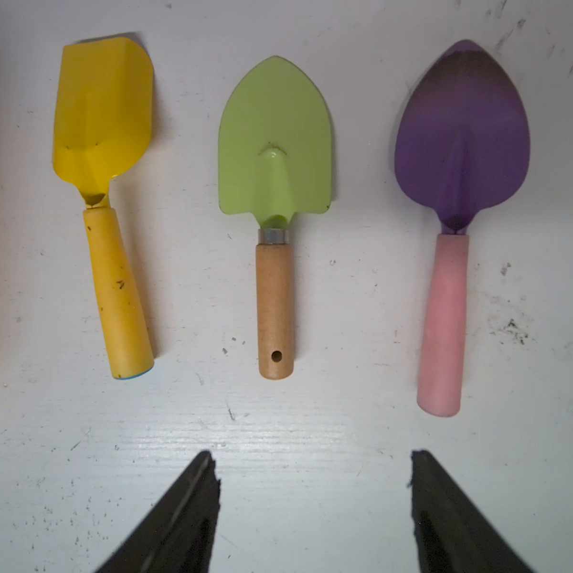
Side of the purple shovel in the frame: right.
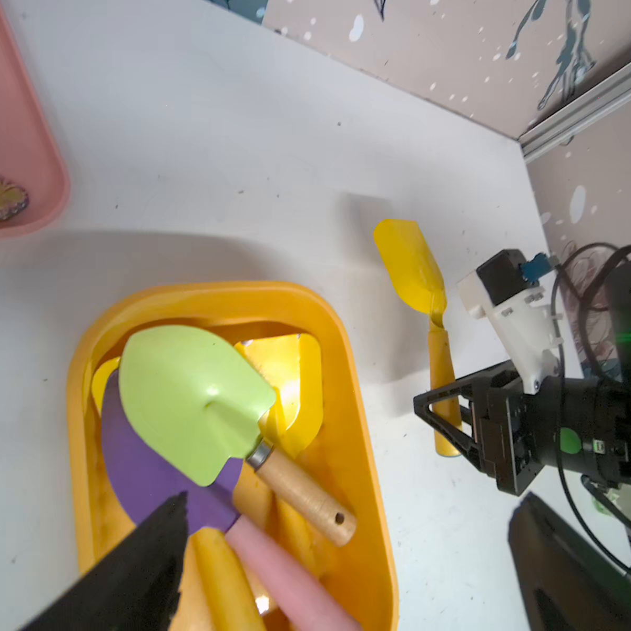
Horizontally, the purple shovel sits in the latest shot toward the left.
